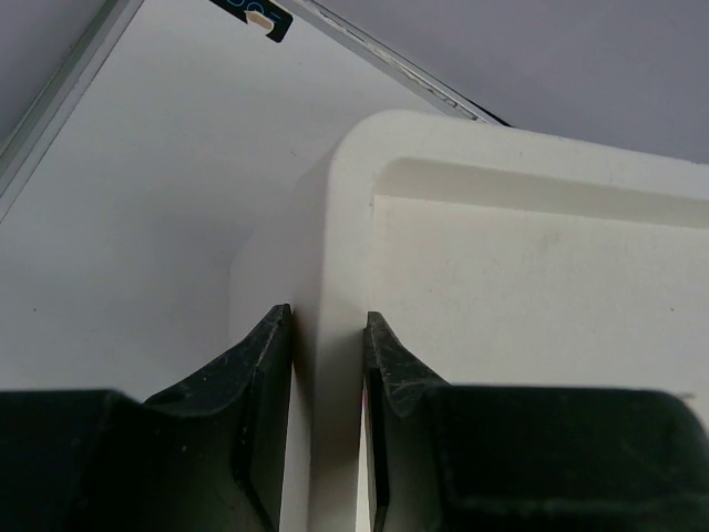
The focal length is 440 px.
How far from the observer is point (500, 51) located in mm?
420

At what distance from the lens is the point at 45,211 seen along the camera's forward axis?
0.330 meters

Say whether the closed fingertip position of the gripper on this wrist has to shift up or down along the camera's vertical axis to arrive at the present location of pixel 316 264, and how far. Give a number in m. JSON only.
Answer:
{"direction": "up", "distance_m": 0.018}

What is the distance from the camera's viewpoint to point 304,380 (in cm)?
12.4

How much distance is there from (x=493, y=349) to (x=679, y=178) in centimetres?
9.1

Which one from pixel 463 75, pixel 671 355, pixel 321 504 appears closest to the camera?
pixel 321 504

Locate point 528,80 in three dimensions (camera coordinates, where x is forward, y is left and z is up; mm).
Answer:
(439, -186, 193)

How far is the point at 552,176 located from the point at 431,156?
43 mm

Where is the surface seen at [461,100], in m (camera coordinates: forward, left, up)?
(0.488, -0.130, 0.191)

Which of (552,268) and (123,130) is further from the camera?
(123,130)

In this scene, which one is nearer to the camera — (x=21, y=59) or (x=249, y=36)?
(x=21, y=59)

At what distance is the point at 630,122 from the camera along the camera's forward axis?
43.6 centimetres

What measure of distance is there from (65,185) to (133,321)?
0.388 ft

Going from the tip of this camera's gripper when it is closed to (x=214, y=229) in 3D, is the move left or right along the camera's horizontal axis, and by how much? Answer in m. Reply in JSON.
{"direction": "left", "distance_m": 0.107}

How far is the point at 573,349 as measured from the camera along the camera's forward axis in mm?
185

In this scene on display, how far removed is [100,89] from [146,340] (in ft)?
0.683

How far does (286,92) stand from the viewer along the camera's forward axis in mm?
406

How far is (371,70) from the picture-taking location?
1.437ft

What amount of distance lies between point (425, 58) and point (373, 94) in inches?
3.22

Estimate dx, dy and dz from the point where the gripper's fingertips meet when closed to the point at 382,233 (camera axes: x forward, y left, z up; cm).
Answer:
(1.1, -1.9, 3.0)

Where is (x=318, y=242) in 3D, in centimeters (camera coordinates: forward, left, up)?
(12.2, 0.8, 0.8)

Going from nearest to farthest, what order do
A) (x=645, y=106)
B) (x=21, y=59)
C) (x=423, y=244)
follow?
(x=423, y=244)
(x=21, y=59)
(x=645, y=106)

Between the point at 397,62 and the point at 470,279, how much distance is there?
366 millimetres

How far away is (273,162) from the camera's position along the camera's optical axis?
395 mm

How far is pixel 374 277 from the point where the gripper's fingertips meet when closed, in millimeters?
23

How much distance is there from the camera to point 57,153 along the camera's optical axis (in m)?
0.336
